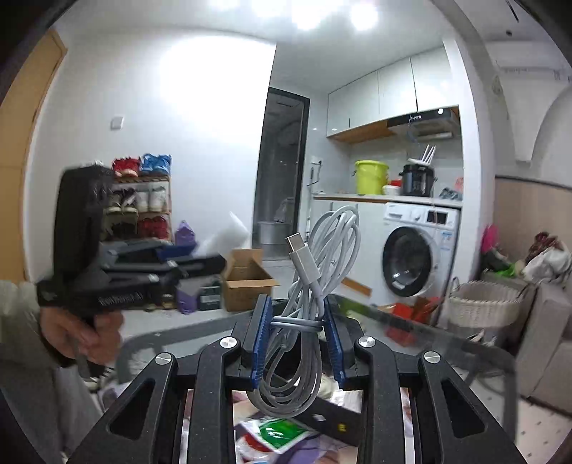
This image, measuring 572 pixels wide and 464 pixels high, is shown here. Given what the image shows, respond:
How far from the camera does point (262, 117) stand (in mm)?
1545

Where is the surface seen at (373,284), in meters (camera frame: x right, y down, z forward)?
(0.609, 0.297, 1.659)

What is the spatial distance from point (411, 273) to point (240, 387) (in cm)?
153.5

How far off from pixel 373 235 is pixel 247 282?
43.19 inches

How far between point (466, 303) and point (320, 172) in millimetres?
2219

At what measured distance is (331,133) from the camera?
95.97 inches

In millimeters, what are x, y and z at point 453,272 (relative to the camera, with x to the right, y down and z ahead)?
(977, 154, 1103)

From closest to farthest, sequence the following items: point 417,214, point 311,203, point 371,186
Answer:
point 417,214
point 371,186
point 311,203

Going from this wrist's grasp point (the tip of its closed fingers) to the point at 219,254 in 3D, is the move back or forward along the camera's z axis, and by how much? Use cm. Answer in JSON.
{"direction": "forward", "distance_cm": 5.6}

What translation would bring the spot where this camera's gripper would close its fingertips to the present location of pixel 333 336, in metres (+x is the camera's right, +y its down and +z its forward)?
(0.015, 0.002, -0.040)

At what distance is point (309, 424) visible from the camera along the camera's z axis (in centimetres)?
21.3

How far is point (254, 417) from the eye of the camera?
235mm

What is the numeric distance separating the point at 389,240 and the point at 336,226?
1.527 meters

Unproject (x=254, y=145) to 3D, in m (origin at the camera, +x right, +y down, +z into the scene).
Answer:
(-0.333, -0.802, 1.567)

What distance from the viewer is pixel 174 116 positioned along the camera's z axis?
1222 millimetres

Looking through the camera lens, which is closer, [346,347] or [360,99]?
[346,347]

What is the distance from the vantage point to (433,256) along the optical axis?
3.759 ft

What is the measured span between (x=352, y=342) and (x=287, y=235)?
261.2 centimetres

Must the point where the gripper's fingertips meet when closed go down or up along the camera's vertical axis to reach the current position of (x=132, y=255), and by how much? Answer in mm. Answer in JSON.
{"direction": "up", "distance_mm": 29}

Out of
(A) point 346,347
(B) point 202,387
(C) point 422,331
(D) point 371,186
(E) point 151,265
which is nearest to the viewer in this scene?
(B) point 202,387

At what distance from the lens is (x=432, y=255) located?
3.755 feet

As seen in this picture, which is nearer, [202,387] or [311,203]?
[202,387]

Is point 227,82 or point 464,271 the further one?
point 227,82

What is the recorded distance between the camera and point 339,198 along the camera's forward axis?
7.184ft

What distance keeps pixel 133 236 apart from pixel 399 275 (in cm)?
181.6

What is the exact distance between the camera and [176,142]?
128.5 cm

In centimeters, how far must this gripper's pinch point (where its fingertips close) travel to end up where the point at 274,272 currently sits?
218.5
